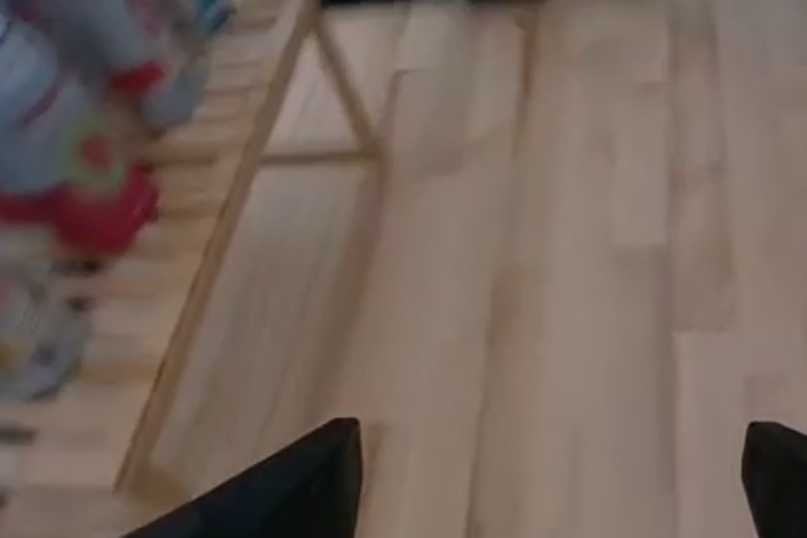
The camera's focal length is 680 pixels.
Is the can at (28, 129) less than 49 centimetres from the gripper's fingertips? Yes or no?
yes

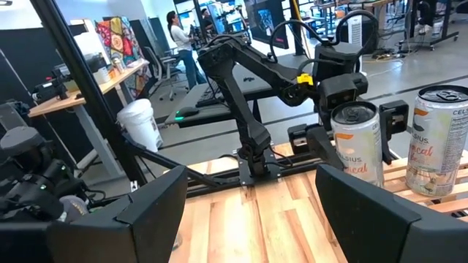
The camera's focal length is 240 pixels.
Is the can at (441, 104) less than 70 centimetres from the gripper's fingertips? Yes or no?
yes

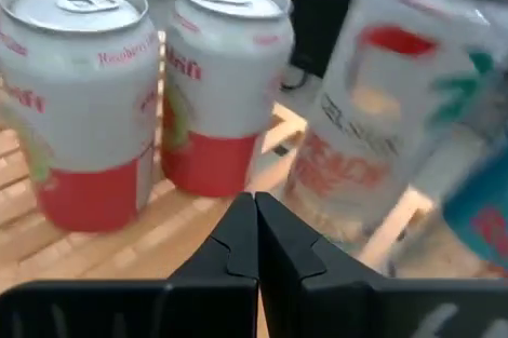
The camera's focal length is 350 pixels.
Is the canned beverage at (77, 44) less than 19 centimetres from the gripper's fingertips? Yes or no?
yes

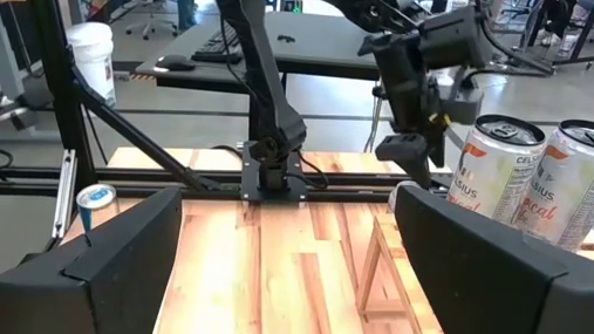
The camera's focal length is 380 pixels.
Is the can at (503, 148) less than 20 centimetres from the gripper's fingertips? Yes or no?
no

